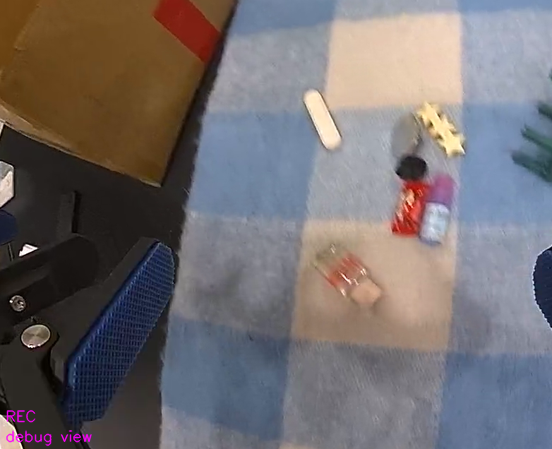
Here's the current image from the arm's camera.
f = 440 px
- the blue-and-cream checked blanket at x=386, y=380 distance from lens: 32.7 cm
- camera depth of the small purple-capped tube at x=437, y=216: 31.9 cm
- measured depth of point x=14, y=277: 12.2 cm
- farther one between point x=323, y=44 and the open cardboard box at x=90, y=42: point x=323, y=44
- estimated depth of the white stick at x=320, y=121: 38.4 cm
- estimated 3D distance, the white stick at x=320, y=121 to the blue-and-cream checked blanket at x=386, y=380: 23.2 cm
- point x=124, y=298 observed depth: 9.6 cm
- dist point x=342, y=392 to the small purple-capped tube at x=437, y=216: 16.4 cm
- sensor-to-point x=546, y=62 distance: 30.8 cm
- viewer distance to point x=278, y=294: 37.9 cm
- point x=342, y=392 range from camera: 33.9 cm
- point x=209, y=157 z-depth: 43.5 cm
